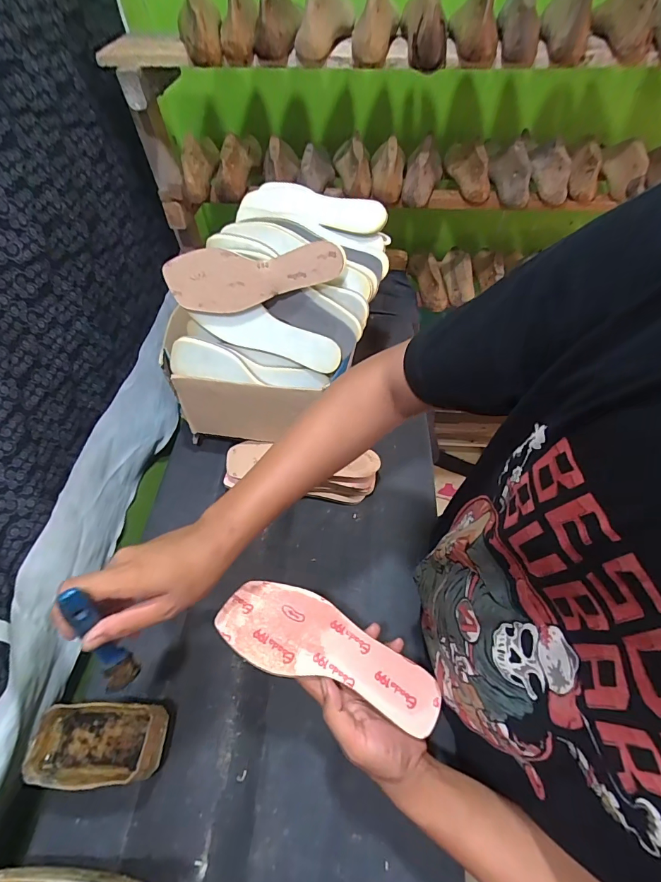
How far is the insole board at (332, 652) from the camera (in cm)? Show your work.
Edges: (222, 606), (442, 701)
True span ≈ 25.3 cm
Apparent span = √((442 − 222)² + (701 − 606)²) = 240 px
Focal length ≈ 400 px
Depth = focal length × true span ÷ apparent span = 400 × 25.3 ÷ 240 = 42.2 cm
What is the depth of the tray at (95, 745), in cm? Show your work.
Edges: (28, 745), (165, 745)
True span ≈ 15.4 cm
Apparent span = 165 − 28 = 137 px
Depth = focal length × true span ÷ apparent span = 400 × 15.4 ÷ 137 = 45.0 cm
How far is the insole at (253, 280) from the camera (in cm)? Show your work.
Edges: (162, 274), (345, 265)
True span ≈ 25.4 cm
Apparent span = √((345 − 162)² + (274 − 265)²) = 183 px
Depth = focal length × true span ÷ apparent span = 400 × 25.4 ÷ 183 = 55.5 cm
